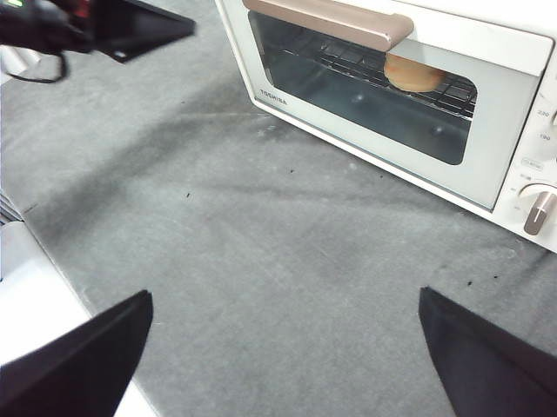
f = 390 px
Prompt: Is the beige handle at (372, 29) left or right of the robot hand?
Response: Right

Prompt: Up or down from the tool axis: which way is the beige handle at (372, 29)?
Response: Up

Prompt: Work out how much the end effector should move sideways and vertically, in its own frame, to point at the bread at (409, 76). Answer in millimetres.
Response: Right by 97mm / up by 56mm

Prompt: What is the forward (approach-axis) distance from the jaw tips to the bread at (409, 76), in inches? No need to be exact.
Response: 9in

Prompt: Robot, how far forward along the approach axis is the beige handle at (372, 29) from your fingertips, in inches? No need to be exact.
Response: 6in

